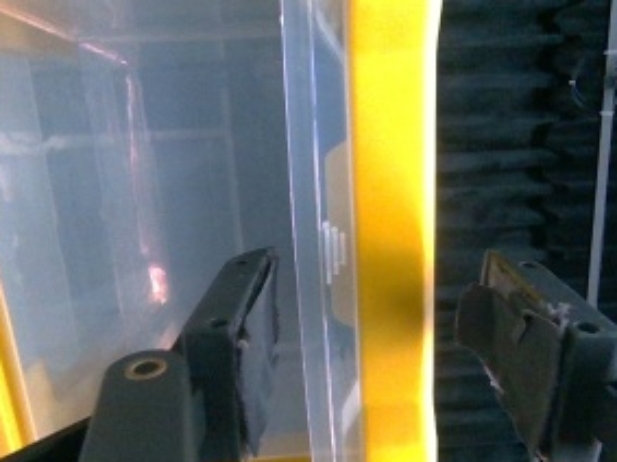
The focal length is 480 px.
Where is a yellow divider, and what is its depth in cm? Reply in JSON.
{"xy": [393, 25], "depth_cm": 9.0}
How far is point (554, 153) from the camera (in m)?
2.066
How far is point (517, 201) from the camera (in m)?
2.098
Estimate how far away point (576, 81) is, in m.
2.028
